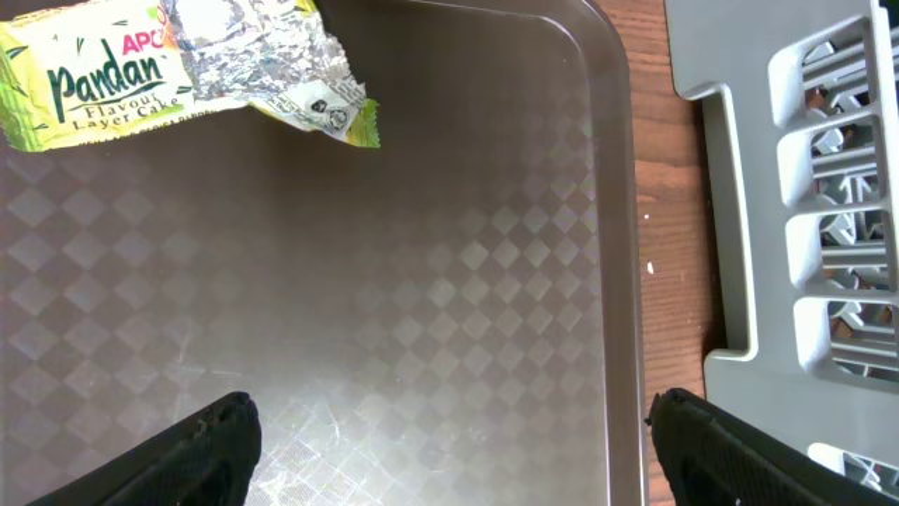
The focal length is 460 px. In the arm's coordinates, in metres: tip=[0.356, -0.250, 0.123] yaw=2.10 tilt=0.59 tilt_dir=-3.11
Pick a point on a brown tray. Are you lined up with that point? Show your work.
Brown tray: pixel (391, 287)
Going straight down, the gripper lands at: (367, 338)
Gap right in the picture ≈ 0.011 m
Gap up in the picture ≈ 0.025 m
Picture right, in the arm's axes = (cos(yaw), sin(yaw)) = (cos(2.10), sin(2.10)) = (-0.505, 0.863)
Picture up, in the arm's axes = (-sin(yaw), cos(yaw)) = (-0.863, -0.505)
Move = gap right * picture right + gap up * picture up = 0.011 * (-0.505, 0.863) + 0.025 * (-0.863, -0.505) = (-0.027, -0.003) m
New position = tip + move = (0.356, -0.250) + (-0.027, -0.003) = (0.329, -0.253) m
Distance to move = sqrt((-0.027)^2 + (-0.003)^2) = 0.027 m
Lined up (within 0.02 m)? 0.027 >= 0.02, so no
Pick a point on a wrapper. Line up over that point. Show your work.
Wrapper: pixel (120, 68)
Going straight down, the gripper lands at: (367, 338)
Gap right in the picture ≈ -0.104 m
Gap up in the picture ≈ 0.113 m
Picture right, in the arm's axes = (cos(yaw), sin(yaw)) = (cos(2.10), sin(2.10)) = (-0.505, 0.863)
Picture up, in the arm's axes = (-sin(yaw), cos(yaw)) = (-0.863, -0.505)
Move = gap right * picture right + gap up * picture up = -0.104 * (-0.505, 0.863) + 0.113 * (-0.863, -0.505) = (-0.045, -0.147) m
New position = tip + move = (0.356, -0.250) + (-0.045, -0.147) = (0.311, -0.397) m
Distance to move = sqrt((-0.045)^2 + (-0.147)^2) = 0.154 m
Lined up before the move (within 0.02 m)? 0.154 >= 0.02, so no
